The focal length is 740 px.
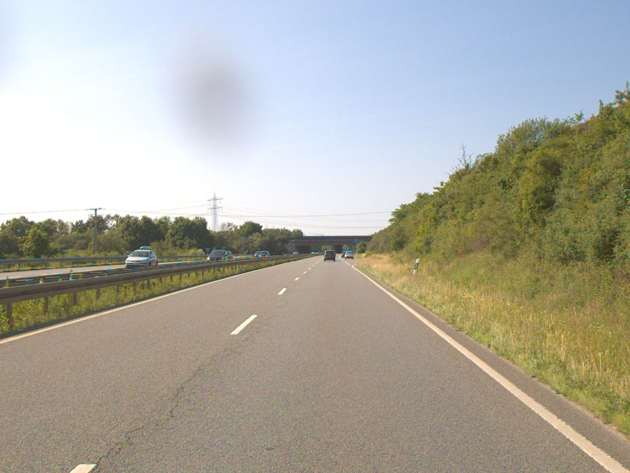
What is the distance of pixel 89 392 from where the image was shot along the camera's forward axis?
25.6 feet

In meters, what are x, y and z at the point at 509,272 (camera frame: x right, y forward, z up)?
(6.60, 24.78, -1.17)

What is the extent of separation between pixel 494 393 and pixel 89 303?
14172 mm

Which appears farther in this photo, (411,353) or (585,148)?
(585,148)

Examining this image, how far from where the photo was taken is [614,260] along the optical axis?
54.9ft

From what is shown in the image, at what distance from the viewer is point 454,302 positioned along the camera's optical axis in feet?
57.9

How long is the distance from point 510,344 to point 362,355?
2.35 metres

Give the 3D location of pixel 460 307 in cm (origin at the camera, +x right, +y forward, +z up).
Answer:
(338, 1690, -156)

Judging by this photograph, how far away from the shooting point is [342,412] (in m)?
6.90

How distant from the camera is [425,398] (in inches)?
300

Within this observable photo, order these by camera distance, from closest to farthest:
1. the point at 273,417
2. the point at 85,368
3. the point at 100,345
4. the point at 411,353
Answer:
the point at 273,417
the point at 85,368
the point at 411,353
the point at 100,345

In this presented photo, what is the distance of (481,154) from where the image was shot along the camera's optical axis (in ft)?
144

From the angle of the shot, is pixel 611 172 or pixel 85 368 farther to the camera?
pixel 611 172

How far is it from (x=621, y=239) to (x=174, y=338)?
11480mm

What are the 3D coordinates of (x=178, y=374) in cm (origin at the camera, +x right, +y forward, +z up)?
(-163, 891, -157)

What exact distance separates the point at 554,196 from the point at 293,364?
17442 mm

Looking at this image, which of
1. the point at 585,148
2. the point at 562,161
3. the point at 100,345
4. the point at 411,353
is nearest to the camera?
the point at 411,353

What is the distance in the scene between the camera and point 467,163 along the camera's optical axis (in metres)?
54.7

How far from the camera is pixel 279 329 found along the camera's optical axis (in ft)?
46.1

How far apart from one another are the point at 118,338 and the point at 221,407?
6078 millimetres

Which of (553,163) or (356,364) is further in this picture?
(553,163)

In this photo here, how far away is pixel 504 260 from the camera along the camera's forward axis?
28866 mm

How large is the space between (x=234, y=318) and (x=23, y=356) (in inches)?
233
